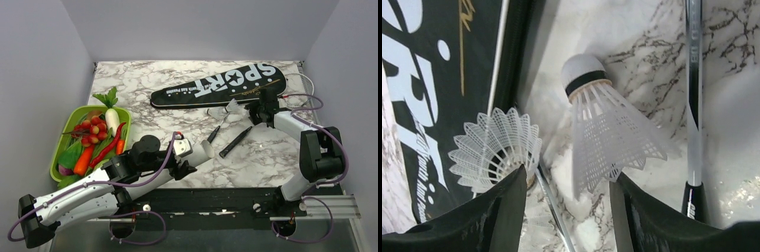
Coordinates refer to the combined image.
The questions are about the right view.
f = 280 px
Q1. am i left of the shuttlecock located at column 609, row 138
Write 1 for yes and 0 for no.
A1. 1

